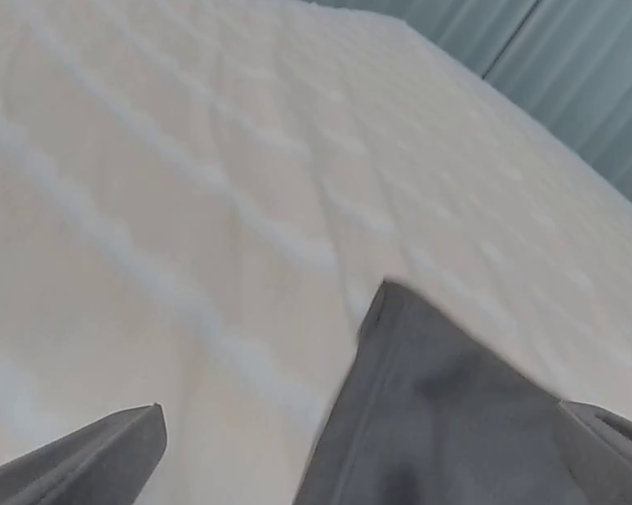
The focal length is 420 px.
The estimated depth of the spot at column 364, row 477 from the camera is 15.2 centimeters.
In this image, the depth of the spot at column 384, row 65 is roughly 59.3 centimeters.
The spot at column 46, row 393 is at a depth of 12.9 centimeters.
Given the spot at column 96, row 471 and the spot at column 5, row 311, the farther one from the lens is the spot at column 5, row 311.
The depth of the spot at column 247, row 462 is 14.6 centimeters.
The spot at column 118, row 436 sits 8.2 centimeters from the camera.
